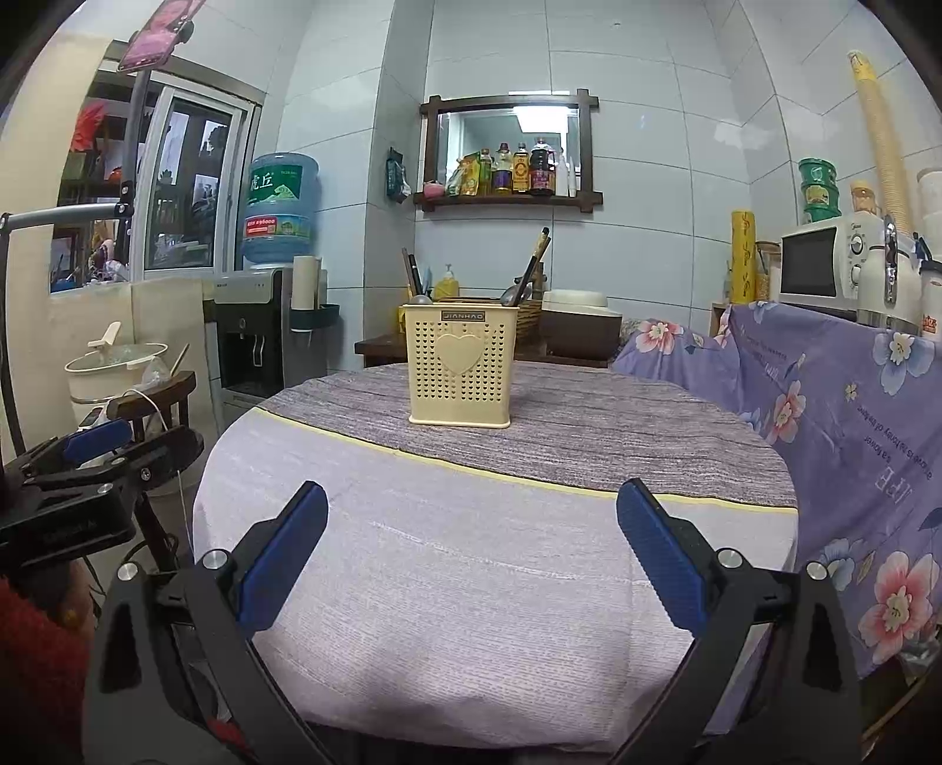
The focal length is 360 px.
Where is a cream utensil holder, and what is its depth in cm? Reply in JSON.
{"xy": [459, 346], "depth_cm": 44.1}
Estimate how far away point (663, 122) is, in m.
1.09
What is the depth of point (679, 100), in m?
1.03
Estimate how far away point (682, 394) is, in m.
0.60
